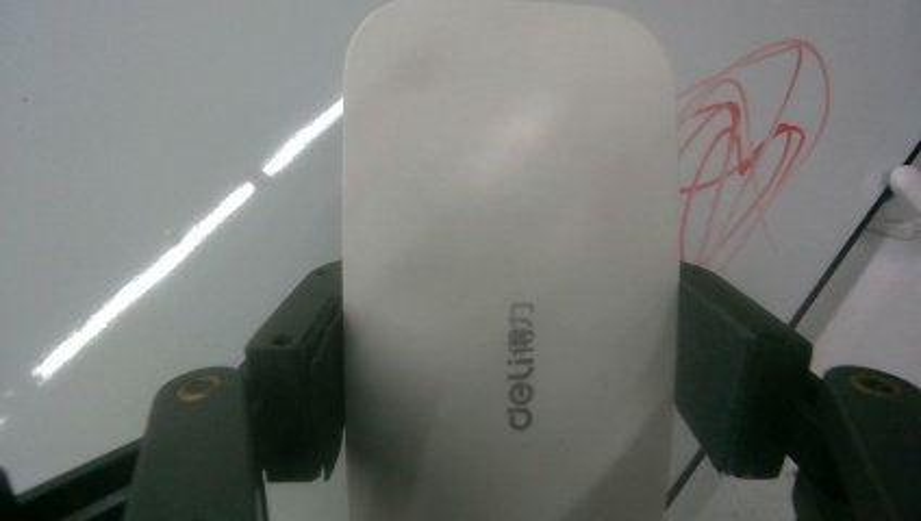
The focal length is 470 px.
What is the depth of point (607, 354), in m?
0.085
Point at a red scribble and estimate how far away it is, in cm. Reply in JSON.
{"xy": [750, 153], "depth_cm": 17.2}
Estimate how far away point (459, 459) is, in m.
0.084
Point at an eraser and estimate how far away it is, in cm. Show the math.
Pixel: (511, 270)
Endpoints: (344, 260), (676, 260)
Size in pixels = 676 − 344 = 332 px
Physical size ≈ 6.0 cm
Distance = focal length × physical size ÷ size in pixels = 470 × 6.0 ÷ 332 = 8.5 cm
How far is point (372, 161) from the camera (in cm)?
8.3
